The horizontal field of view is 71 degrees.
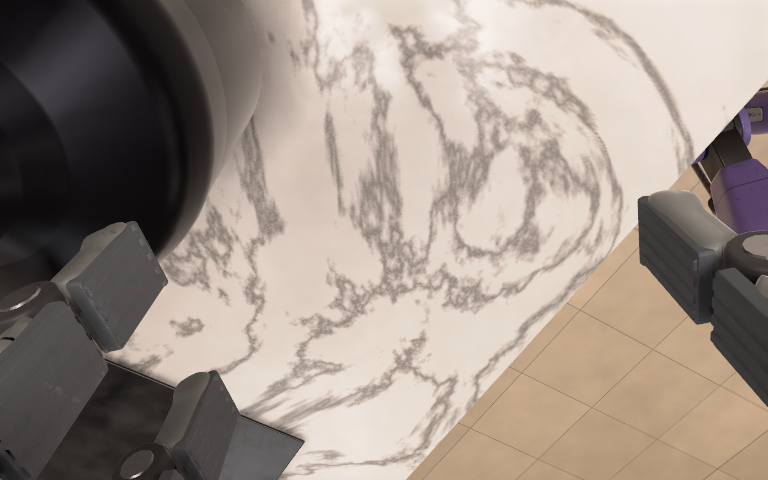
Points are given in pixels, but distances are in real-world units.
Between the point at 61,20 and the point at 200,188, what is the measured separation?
0.326ft

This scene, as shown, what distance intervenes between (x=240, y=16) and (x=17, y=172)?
228 mm

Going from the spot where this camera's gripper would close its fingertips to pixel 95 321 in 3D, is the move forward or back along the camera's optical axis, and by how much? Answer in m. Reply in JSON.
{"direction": "back", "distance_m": 0.031}

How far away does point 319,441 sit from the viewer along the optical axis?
0.689 meters

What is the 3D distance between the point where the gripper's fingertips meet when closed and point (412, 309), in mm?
442

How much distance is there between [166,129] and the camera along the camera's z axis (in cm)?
25.7

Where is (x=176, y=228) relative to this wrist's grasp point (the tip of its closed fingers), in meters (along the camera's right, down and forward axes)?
(-0.118, -0.018, 0.138)

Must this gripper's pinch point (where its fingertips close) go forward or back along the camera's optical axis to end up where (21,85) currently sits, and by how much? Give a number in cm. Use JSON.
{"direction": "forward", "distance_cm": 7.2}

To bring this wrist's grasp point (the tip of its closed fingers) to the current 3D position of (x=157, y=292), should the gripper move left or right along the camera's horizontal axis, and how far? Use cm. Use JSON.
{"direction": "left", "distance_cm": 6.7}

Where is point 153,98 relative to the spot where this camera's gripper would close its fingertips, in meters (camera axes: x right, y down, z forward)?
(-0.112, -0.077, 0.096)

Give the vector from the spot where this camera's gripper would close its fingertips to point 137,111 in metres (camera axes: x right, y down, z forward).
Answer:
(-0.119, -0.070, 0.095)

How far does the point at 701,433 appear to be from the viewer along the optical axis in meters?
1.925

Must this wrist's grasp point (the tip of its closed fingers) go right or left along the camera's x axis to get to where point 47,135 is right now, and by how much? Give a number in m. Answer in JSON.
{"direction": "left", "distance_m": 0.152}

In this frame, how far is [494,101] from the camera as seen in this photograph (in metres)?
0.483

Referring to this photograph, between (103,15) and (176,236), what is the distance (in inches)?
4.58

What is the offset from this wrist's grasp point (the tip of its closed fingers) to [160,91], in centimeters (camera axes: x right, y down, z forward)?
(-11.0, -8.0, 9.7)

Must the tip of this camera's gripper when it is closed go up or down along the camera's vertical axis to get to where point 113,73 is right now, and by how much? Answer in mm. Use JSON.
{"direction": "up", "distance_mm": 85}

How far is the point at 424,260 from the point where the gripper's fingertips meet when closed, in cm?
40.9

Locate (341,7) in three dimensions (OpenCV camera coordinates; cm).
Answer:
(-3.5, -19.3, 44.9)

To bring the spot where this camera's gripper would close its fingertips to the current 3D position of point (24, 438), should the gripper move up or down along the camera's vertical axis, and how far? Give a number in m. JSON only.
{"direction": "down", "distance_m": 0.024}
